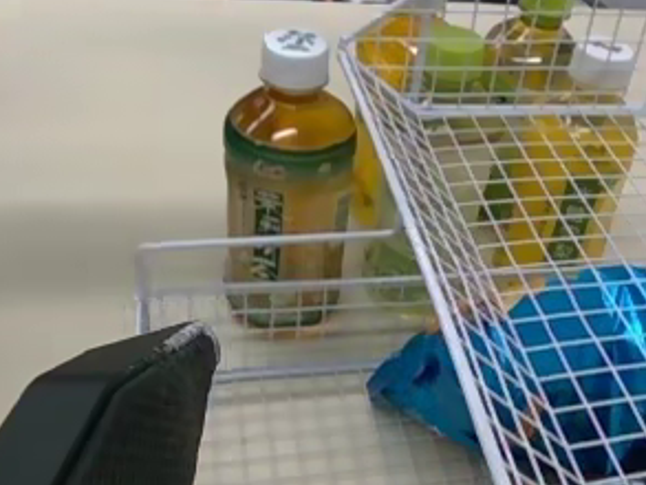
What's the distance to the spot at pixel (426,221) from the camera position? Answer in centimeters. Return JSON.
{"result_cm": 25.3}
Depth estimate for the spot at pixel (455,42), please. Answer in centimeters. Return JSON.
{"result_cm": 39.8}
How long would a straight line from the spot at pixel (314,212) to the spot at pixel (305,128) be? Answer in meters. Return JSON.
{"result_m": 0.039}
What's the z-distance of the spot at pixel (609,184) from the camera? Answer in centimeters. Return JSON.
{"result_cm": 41.8}
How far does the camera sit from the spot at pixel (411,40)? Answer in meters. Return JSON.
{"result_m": 0.342}
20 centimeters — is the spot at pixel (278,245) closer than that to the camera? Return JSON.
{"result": false}
